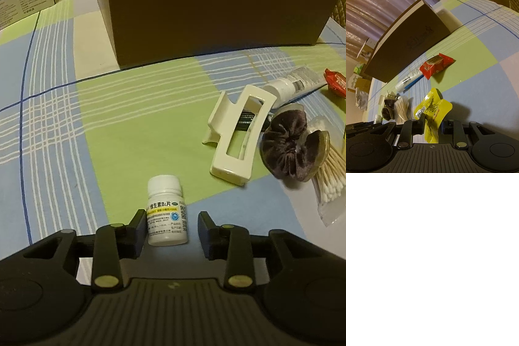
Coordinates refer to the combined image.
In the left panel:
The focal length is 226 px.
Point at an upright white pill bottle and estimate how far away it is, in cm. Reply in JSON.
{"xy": [166, 211], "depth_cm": 14.5}
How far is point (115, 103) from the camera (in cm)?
21.7
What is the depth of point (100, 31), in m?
0.27
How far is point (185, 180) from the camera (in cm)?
18.4
